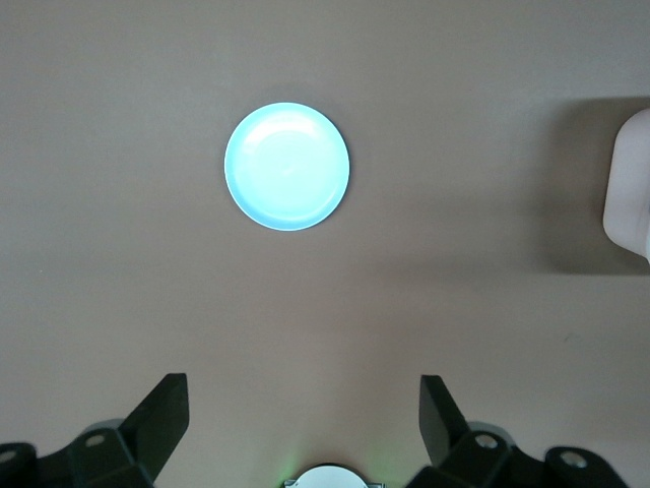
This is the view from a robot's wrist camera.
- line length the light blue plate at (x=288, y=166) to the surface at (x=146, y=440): 50.5 cm
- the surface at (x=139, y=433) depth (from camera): 11.4 cm
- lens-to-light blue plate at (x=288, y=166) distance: 58.9 cm
